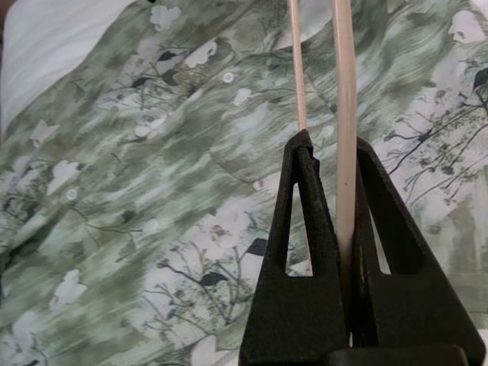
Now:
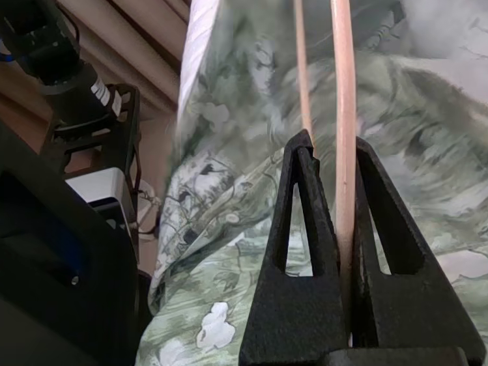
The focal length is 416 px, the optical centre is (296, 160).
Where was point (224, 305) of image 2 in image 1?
[75, 271]
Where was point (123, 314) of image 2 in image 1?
out of view
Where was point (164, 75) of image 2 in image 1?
out of view
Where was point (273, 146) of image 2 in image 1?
[103, 135]
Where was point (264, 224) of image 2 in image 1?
[101, 192]
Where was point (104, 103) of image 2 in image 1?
out of view
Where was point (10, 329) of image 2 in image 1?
out of view
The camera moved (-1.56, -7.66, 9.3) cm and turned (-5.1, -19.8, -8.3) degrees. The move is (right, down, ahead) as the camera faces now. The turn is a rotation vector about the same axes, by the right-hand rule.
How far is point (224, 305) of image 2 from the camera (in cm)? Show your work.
In image 1: (75, 271)
Lens distortion: small
Without the rotation = (75, 271) rotated by (5.1, 19.8, 8.3) degrees = (229, 203)
Disparity in y = 203 - 305 = -102 px
Pixels from centre = 203 - 160 = 43 px
Depth = (focal length × move down - pixels from centre × move ahead) / disparity = (416 × (-7.66) - 43 × 9.3) / (-102) = (-3186.56 - 399.9) / (-102) = -3586.46 / (-102) = 35.2 cm
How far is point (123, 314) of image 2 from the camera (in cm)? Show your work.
In image 1: out of view, so can't triangulate
Estimated depth ≈ 46.4 cm
